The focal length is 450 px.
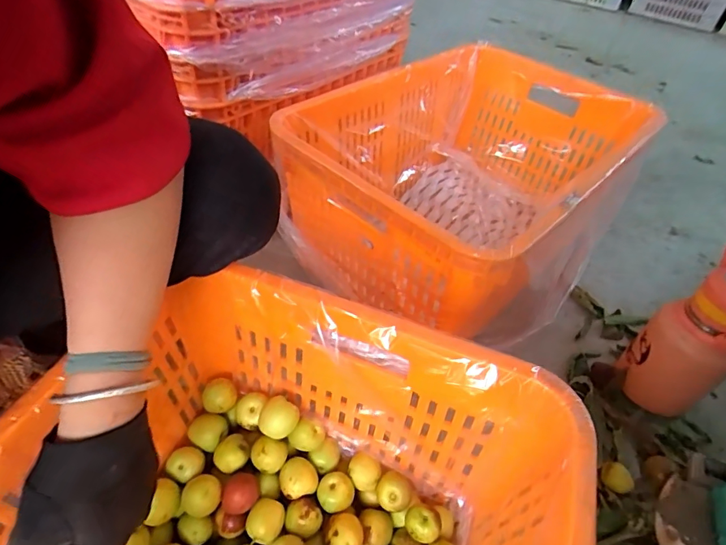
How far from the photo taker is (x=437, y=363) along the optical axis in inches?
14.31

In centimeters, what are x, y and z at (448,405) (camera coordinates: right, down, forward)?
(7.6, 11.7, 39.9)

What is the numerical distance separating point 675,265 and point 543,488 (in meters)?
0.70

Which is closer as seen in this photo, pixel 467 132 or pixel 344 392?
pixel 344 392

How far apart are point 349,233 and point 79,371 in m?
0.37

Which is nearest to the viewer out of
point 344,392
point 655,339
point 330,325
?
point 330,325

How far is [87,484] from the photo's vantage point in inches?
10.63

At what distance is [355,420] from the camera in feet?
1.58

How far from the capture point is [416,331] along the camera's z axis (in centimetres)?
36.9

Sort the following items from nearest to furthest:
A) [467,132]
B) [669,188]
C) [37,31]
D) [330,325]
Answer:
[37,31] → [330,325] → [467,132] → [669,188]

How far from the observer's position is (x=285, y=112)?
0.61 meters

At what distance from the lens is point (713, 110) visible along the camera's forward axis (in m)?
1.31

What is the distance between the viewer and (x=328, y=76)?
0.73m

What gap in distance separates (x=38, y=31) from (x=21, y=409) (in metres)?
0.24

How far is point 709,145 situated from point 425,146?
0.84 metres

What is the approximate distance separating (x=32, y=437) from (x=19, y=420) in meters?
0.01

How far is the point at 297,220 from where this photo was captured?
2.093ft

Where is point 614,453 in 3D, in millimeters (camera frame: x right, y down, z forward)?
(319, 229, 573)

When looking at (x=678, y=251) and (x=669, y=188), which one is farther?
(x=669, y=188)

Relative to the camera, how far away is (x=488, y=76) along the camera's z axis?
831 millimetres

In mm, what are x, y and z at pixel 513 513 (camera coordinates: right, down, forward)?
(125, 200, 377)

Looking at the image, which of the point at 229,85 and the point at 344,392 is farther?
the point at 229,85

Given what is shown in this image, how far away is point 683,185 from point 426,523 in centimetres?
101.0
